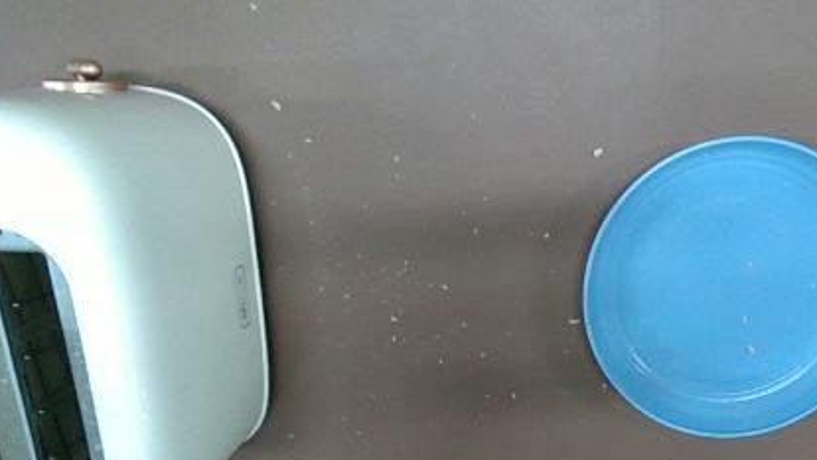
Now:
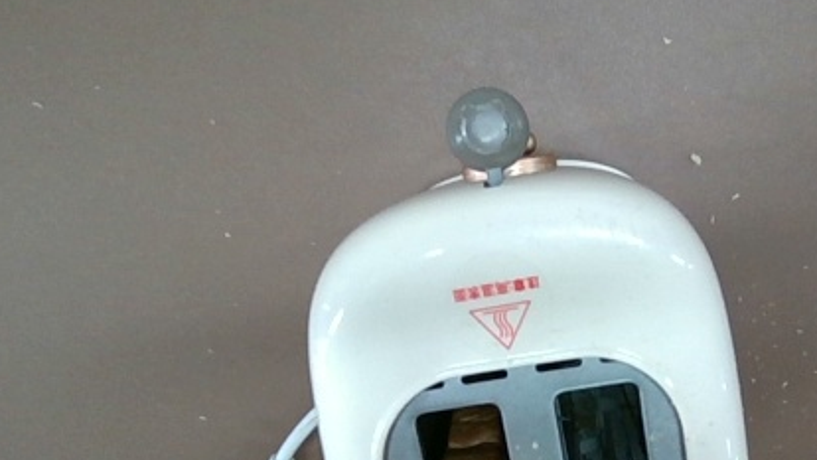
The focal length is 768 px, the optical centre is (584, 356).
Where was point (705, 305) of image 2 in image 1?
[87, 208]
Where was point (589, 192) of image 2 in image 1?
[9, 116]
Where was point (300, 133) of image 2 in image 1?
out of view
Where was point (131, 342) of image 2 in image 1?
out of view
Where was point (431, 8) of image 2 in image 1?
out of view
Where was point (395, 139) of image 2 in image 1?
[27, 44]
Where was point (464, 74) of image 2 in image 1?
[86, 1]
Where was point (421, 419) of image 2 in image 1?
out of view
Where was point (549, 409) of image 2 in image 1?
out of view
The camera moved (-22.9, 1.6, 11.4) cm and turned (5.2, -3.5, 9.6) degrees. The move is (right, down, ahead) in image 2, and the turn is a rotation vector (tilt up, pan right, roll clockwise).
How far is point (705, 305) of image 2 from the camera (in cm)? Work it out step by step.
Same point in image 1: (87, 208)
Lens distortion: small
Corrected for the turn = (87, 208) rotated by (-5.2, 3.5, -9.6) degrees = (144, 360)
Disparity in x = 144 - 705 = -561 px
Pixels from centre = 144 - 584 = -440 px
Depth = (focal length * move right - pixels from centre * move ahead) / disparity = (768 * (-22.9) - (-440) * 11.4) / (-561) = (-17587.2 - (-5016)) / (-561) = -12571.2 / (-561) = 22.4 cm
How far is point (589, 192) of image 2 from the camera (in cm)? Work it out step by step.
Same point in image 1: (9, 116)
Lens distortion: small
Corrected for the turn = (9, 116) rotated by (-5.2, 3.5, -9.6) degrees = (64, 287)
Disparity in x = 64 - 589 = -525 px
Pixels from centre = 64 - 584 = -520 px
Depth = (focal length * move right - pixels from centre * move ahead) / disparity = (768 * (-22.9) - (-520) * 11.4) / (-525) = (-17587.2 - (-5928)) / (-525) = -11659.2 / (-525) = 22.2 cm
